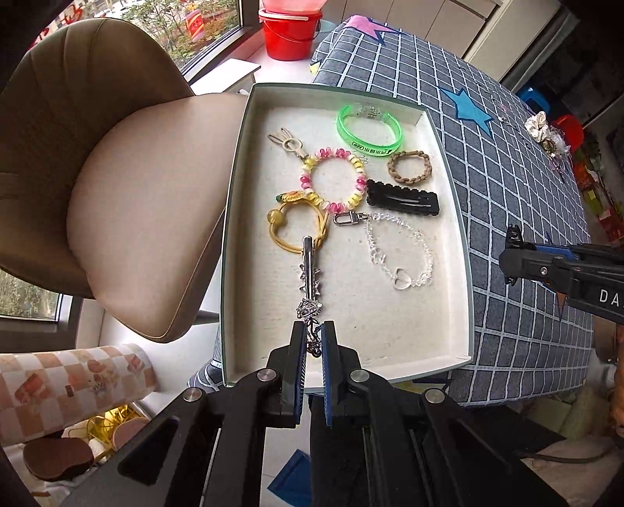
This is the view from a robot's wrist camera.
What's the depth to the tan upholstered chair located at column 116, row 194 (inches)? Roughly 12.5in.
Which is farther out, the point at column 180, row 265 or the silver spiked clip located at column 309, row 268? The point at column 180, row 265, I'd say.
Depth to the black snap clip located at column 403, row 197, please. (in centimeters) Looks like 22.4cm.
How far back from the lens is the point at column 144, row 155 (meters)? Its depth is about 0.336m.
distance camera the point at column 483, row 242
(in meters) Its depth is about 0.239m.
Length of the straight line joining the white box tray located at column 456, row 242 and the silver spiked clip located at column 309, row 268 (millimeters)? Somewhere around 145mm.
